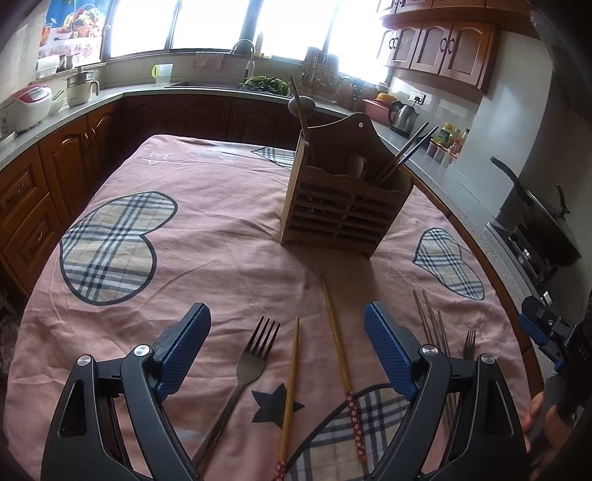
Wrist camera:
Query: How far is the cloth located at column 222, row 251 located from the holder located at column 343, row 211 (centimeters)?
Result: approx 16 centimeters
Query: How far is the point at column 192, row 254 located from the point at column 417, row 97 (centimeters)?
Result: approx 186 centimeters
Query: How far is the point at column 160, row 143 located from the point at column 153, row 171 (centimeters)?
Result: approx 15 centimeters
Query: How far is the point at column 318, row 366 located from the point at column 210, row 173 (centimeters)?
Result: approx 36 centimeters
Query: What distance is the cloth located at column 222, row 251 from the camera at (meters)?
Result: It's roughly 0.27 meters from the lens.
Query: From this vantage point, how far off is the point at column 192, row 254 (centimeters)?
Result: Its depth is about 25 centimeters.
